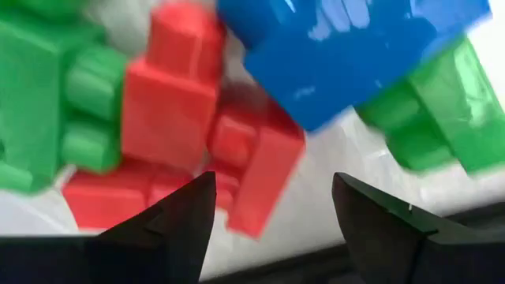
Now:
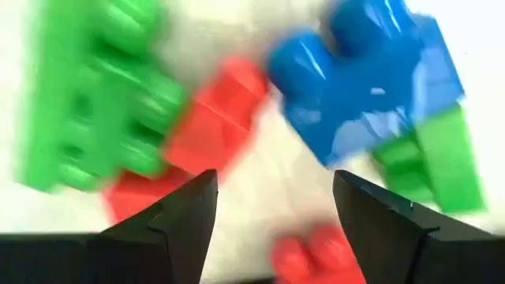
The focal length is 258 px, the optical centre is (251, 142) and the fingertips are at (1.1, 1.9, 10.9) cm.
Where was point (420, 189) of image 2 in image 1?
[435, 151]
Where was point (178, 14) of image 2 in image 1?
out of view
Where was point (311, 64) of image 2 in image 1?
out of view
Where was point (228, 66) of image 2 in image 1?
[160, 15]
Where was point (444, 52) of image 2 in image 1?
out of view
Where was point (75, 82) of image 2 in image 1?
out of view
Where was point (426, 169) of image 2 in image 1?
[437, 126]
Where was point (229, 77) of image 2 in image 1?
[165, 30]
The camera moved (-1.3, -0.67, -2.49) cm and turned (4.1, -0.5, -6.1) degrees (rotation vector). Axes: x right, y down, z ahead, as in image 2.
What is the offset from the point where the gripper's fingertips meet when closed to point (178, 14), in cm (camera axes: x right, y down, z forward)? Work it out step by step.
In image 1: out of view, so can't triangulate
Estimated depth ≈ 12.5 cm
Right of the camera = (x - centre x) × depth / focal length = (178 - 251) × 12.5 / 258 = -3.5 cm
Down from the camera = (y - centre y) × depth / focal length = (14 - 142) × 12.5 / 258 = -6.2 cm
Offset = (right, down, depth) - fingertips = (-3.5, -6.2, 12.5) - (1.1, 1.9, 10.9) = (-4.6, -8.1, 1.6) cm
Between the fingers? no
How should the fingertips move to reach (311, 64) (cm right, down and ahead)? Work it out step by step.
In image 1: out of view, so can't triangulate
Estimated depth ≈ 10.6 cm
Right of the camera = (x - centre x) × depth / focal length = (311 - 251) × 10.6 / 258 = 2.5 cm
Down from the camera = (y - centre y) × depth / focal length = (64 - 142) × 10.6 / 258 = -3.2 cm
Offset = (right, down, depth) - fingertips = (2.5, -3.2, 10.6) - (1.1, 1.9, 10.9) = (1.4, -5.1, -0.3) cm
Between the fingers? no
